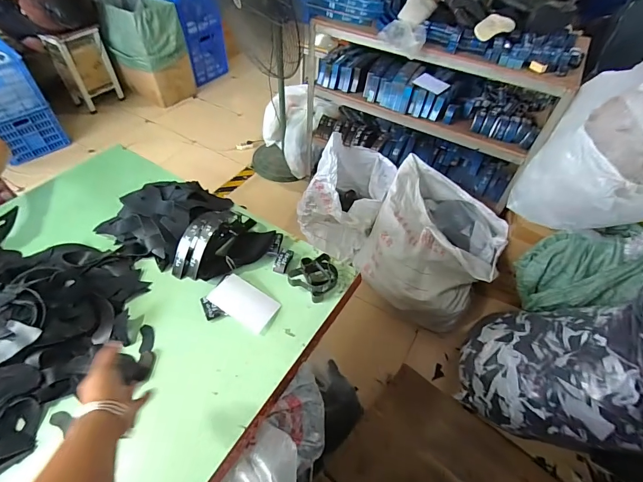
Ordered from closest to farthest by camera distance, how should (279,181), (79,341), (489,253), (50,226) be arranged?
(79,341) < (50,226) < (489,253) < (279,181)

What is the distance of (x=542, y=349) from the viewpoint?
3.833 feet

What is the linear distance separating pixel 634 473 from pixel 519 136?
1.31 meters

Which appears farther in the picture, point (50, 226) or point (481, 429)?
point (481, 429)

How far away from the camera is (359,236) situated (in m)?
1.77

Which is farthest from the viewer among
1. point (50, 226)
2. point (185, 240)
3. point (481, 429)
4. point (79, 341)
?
point (481, 429)

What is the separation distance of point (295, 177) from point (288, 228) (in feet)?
1.33

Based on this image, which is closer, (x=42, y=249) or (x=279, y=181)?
(x=42, y=249)

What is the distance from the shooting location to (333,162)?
1492 mm

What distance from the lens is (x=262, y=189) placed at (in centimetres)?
213.4

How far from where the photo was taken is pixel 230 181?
2222 millimetres

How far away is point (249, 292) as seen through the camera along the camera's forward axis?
0.86 m

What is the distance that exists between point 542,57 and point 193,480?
1.52m

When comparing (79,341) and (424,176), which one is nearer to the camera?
(79,341)

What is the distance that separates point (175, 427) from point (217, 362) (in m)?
0.14

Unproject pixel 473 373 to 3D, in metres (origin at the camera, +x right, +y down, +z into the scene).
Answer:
(0.591, 0.515, 1.318)

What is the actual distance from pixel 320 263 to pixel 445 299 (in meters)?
0.83

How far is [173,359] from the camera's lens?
74.9cm

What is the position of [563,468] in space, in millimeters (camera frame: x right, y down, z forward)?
(899, 846, 1260)

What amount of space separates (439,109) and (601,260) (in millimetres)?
818

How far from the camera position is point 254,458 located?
67.9cm

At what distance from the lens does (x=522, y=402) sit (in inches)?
45.95

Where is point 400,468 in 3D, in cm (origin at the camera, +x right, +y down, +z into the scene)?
(27.8, 80.0, 119.2)
